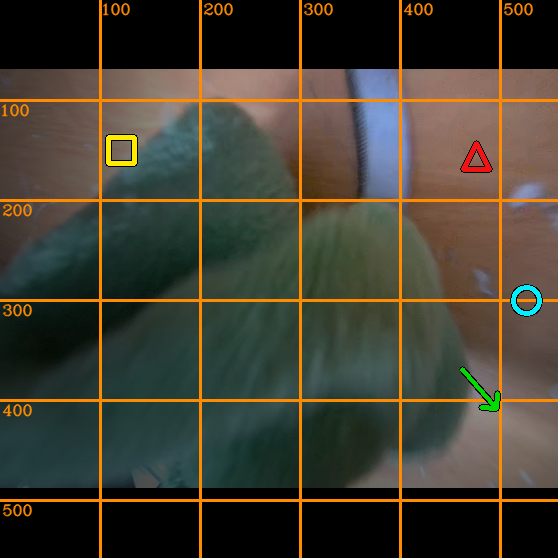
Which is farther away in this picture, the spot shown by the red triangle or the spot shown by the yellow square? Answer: the spot shown by the yellow square
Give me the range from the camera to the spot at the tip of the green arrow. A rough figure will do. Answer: roughly 9cm
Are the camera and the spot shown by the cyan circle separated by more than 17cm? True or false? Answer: false
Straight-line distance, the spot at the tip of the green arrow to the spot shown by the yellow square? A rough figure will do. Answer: roughly 21cm
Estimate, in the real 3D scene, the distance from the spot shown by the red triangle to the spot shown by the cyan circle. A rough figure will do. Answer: roughly 4cm
